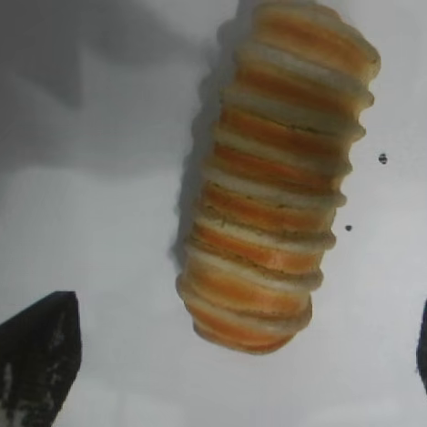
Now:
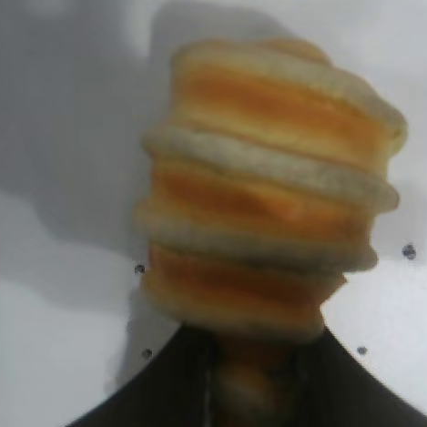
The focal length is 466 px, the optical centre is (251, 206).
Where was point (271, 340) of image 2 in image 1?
moved
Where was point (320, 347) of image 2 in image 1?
on the gripper
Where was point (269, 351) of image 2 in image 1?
moved
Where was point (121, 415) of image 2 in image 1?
on the gripper
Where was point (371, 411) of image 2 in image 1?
on the gripper
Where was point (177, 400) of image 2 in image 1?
on the gripper
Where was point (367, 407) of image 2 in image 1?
on the gripper
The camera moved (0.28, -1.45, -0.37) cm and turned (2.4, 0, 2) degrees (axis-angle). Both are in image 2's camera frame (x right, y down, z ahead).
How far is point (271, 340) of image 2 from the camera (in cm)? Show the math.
Match in image 1: it moved, so can't triangulate
Estimated depth ~ 9.8 cm
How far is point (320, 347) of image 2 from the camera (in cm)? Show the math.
Match in image 1: it moves with the camera, so can't triangulate
Estimated depth ~ 9.1 cm
